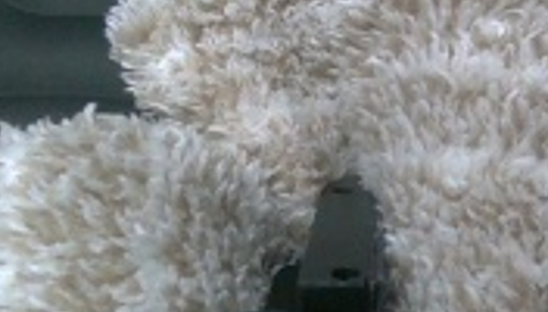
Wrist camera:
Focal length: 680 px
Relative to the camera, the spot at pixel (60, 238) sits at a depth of 10.2 centimeters.
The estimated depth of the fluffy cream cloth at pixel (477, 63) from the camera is 9.5 centimeters.
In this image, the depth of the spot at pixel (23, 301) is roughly 9.9 centimeters.
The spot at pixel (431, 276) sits 8.6 centimeters from the camera.
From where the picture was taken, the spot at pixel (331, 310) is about 7.7 centimeters away.
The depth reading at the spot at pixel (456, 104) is 9.4 centimeters.
